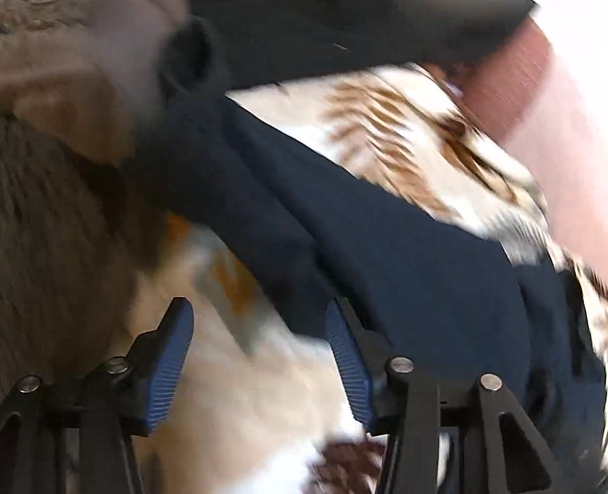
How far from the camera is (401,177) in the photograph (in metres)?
0.26

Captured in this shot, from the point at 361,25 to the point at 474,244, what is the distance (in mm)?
241

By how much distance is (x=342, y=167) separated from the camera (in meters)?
0.22

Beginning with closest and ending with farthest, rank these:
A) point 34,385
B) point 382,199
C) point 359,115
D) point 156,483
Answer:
point 34,385 → point 156,483 → point 382,199 → point 359,115

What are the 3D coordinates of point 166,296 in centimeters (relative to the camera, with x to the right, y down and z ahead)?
(-6.8, 2.6, 14.7)

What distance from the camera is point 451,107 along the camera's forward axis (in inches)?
11.34

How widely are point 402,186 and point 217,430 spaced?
22.1 cm

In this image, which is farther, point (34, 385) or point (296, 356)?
point (296, 356)

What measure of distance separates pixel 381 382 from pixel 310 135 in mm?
201

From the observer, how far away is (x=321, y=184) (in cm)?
19.8

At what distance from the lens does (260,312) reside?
0.533ft

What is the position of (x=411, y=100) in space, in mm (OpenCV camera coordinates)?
(114, -146, 285)

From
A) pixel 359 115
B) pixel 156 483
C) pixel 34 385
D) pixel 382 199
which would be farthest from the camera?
pixel 359 115

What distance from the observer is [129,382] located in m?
0.07

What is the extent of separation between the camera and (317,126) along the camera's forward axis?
0.790 ft

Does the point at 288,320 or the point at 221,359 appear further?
the point at 288,320

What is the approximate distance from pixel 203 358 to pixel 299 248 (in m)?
0.07

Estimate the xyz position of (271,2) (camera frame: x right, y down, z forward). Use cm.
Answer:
(-2.3, -24.1, 24.3)

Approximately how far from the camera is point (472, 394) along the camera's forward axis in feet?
0.23

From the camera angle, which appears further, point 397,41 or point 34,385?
point 397,41

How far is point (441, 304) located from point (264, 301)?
0.12 meters

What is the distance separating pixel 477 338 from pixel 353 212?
0.408 feet

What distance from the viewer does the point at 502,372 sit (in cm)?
17.6
